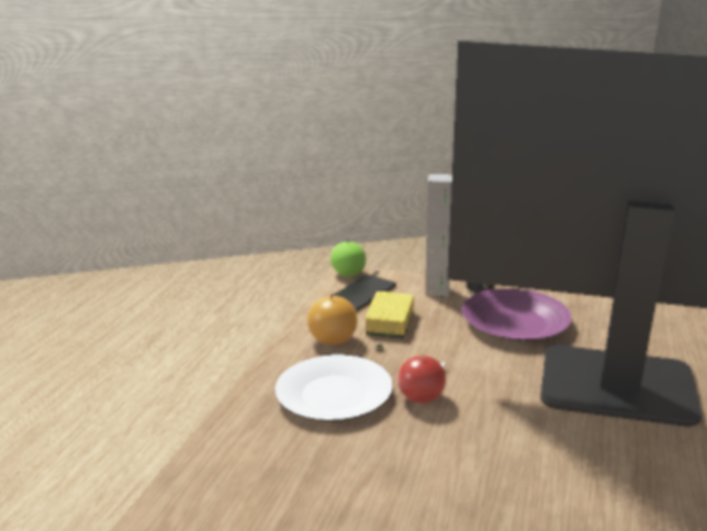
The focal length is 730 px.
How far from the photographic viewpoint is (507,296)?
1261 millimetres

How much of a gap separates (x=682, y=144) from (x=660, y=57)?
0.351ft

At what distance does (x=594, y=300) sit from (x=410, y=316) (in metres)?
0.343

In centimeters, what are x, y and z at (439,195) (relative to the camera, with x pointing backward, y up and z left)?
(-122.4, 11.6, -14.4)

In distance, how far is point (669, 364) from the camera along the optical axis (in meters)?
1.049

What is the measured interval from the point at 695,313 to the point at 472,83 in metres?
0.623

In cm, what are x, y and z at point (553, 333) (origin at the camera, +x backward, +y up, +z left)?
(-112.1, -10.6, -31.3)

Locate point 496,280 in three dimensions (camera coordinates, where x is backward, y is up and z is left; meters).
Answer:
(-1.008, -0.020, -0.199)

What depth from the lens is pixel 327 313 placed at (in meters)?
1.110

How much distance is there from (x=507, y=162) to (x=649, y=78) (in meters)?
0.197

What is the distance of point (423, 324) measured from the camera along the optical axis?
1204mm

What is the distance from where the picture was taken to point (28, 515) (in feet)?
7.045

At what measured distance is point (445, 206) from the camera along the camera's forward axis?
1231mm

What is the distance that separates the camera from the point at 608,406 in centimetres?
95.4

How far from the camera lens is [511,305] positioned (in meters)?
1.247

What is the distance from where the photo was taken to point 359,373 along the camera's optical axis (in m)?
1.052
